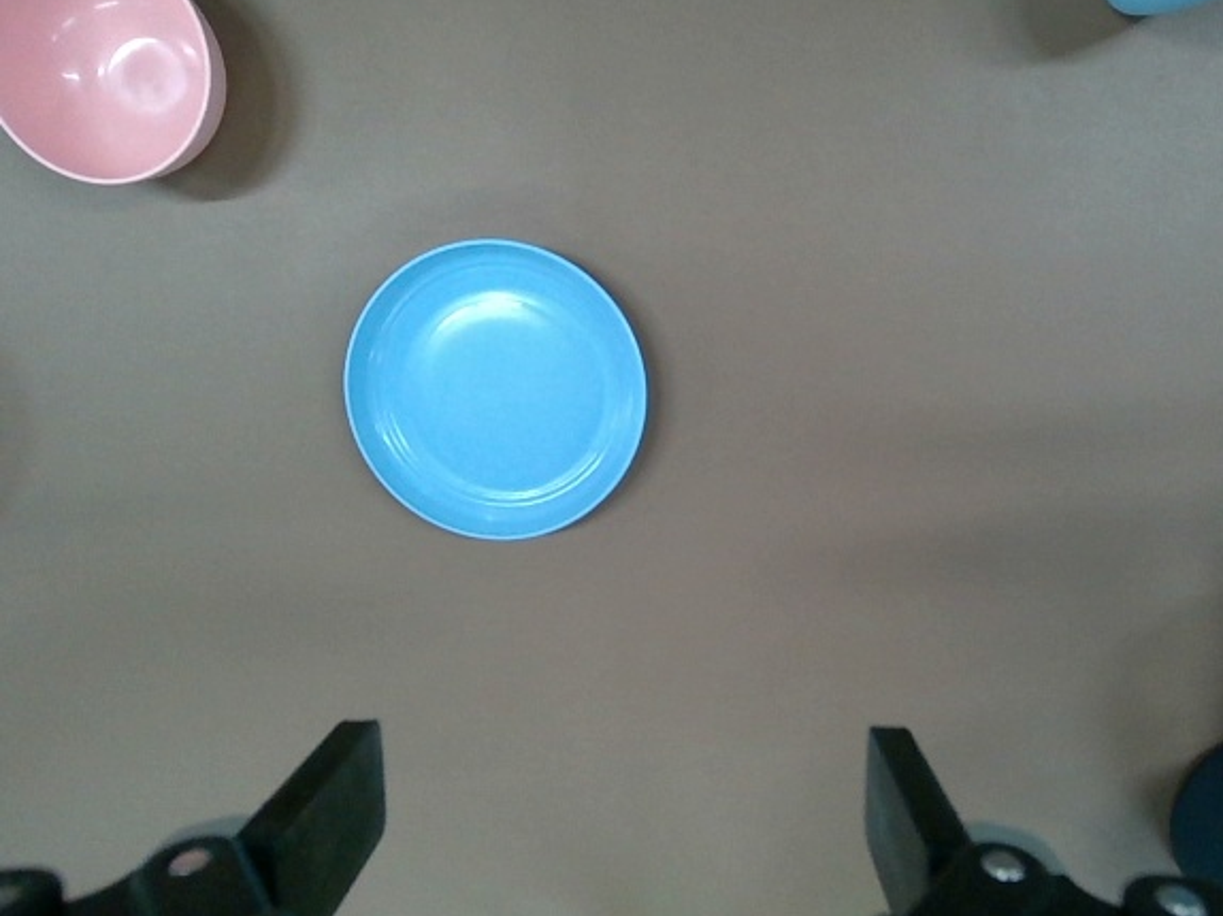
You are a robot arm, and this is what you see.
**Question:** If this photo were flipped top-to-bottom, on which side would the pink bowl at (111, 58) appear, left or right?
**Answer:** Left

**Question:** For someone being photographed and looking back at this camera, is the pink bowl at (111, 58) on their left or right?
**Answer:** Right

